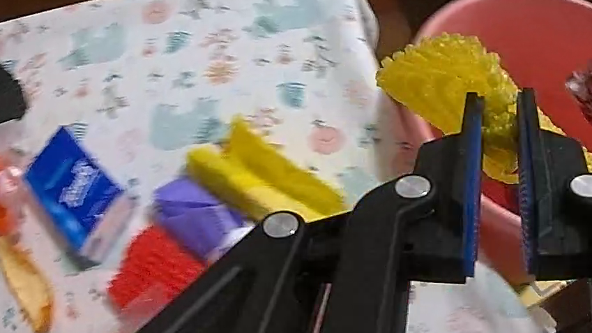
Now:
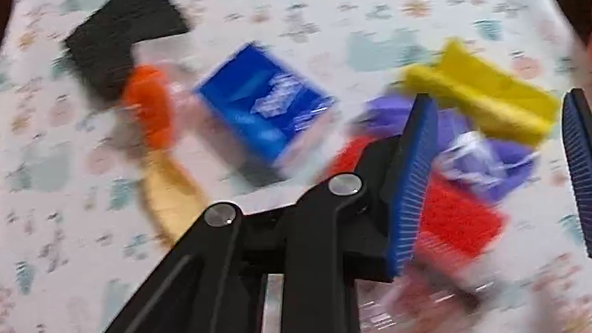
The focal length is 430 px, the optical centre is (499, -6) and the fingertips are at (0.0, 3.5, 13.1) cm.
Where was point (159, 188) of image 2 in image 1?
[11, 269]
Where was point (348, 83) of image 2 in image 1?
[150, 163]
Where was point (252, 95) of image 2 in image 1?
[59, 184]
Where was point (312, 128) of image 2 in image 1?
[107, 217]
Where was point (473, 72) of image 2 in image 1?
[259, 153]
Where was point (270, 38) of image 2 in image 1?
[89, 114]
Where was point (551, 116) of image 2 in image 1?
[332, 208]
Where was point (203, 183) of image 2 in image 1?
[43, 264]
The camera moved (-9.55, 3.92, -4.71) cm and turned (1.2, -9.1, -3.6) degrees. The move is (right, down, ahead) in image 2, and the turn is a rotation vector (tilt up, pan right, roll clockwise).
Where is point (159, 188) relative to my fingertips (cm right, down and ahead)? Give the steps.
In image 1: (11, 269)
Lens distortion: too large to triangulate
Depth ≈ 15.7 cm
Right of the camera ≈ -18.1 cm
Down from the camera ≈ 10.4 cm
From the fingertips = (right, down, depth) - fingertips = (-18.1, 10.4, 15.7) - (0.0, 3.5, 13.1) = (-18.1, 6.9, 2.6) cm
Is that point where the fingertips would close? no
